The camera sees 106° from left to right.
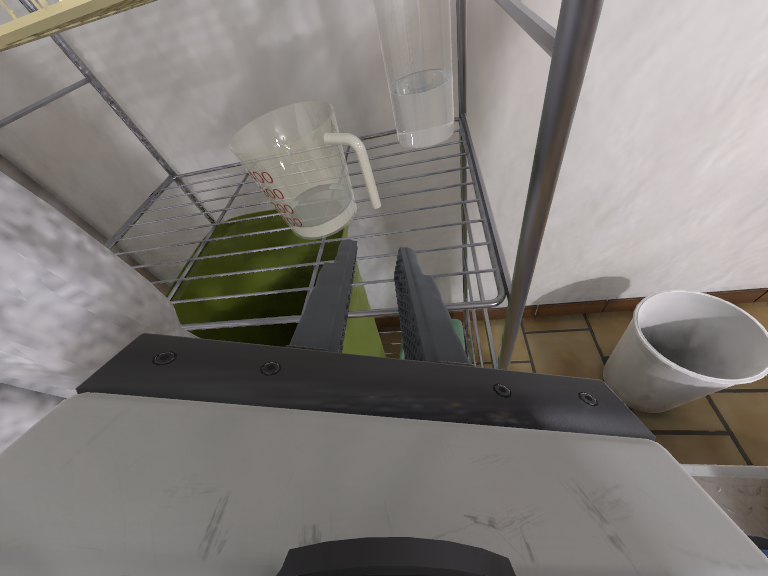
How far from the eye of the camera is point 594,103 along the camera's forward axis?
52.7cm

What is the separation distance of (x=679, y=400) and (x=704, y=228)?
0.428m

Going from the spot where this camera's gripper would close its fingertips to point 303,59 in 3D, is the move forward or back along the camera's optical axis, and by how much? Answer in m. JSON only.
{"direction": "forward", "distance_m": 0.294}

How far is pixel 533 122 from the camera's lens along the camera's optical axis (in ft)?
1.831

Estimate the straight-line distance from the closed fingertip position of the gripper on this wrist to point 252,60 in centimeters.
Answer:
52.9

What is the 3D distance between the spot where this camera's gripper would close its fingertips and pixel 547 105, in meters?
0.126

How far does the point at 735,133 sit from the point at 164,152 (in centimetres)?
115.9

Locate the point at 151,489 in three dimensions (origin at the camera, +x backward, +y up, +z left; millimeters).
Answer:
(-44, -30, 35)

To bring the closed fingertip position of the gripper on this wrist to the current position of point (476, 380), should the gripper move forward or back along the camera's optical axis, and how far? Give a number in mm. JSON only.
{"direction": "back", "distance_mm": 130}

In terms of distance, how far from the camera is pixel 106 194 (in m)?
0.748

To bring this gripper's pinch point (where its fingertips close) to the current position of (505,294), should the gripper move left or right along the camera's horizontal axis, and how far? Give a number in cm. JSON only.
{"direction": "right", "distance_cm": 11.0}

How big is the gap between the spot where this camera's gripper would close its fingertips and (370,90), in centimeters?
47.0

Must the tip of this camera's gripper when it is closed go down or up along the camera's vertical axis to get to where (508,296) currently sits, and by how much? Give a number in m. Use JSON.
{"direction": "down", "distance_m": 0.027}

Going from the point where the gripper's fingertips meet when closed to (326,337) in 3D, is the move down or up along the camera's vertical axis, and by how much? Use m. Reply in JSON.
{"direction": "down", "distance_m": 0.037}

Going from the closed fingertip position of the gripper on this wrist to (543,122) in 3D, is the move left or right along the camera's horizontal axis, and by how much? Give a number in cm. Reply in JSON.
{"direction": "right", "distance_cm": 7.4}

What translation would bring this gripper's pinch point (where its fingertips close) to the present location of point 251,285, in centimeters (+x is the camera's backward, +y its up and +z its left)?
(-51.7, -1.4, 32.4)

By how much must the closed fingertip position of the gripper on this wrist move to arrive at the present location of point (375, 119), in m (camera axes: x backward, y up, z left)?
(-0.363, 0.309, 0.011)

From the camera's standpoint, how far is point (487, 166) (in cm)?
63.2

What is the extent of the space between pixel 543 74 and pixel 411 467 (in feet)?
2.145

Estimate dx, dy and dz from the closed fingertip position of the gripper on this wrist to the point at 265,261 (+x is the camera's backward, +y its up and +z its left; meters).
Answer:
(-0.517, 0.046, 0.289)
